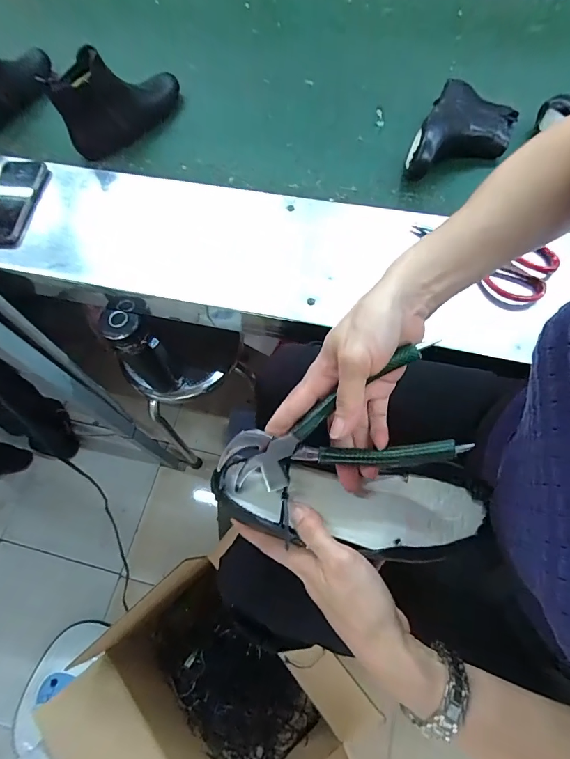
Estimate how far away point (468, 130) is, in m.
0.635
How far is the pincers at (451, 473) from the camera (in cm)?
31.4
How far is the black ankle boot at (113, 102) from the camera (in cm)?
70.6
